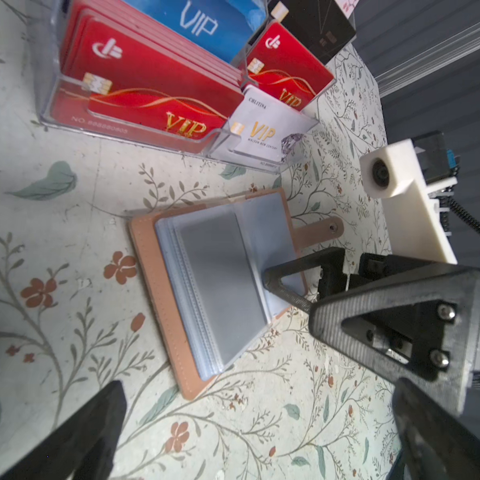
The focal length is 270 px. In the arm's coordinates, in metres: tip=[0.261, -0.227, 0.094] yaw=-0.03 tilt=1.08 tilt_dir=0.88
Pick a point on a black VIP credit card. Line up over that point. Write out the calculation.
Black VIP credit card: pixel (314, 21)
Where the gripper would land: (140, 374)
Offset right in the picture ≈ 0.056 m
Offset up in the picture ≈ 0.220 m
Picture right, in the arm's axes = (cos(yaw), sin(yaw)) = (cos(-0.03), sin(-0.03)) = (1.000, -0.030)
Picture up, in the arm's axes = (-sin(yaw), cos(yaw)) = (0.030, 1.000)
Move = offset right × picture right + offset up × picture up = 0.056 × (1.000, -0.030) + 0.220 × (0.030, 1.000) = (0.063, 0.218) m
New position = tip + move = (0.261, -0.227) + (0.063, 0.218) = (0.324, -0.009) m
Length of the move = √(0.063² + 0.218²) = 0.227 m
Already lined up (within 0.02 m)? 0.227 ≥ 0.02, so no
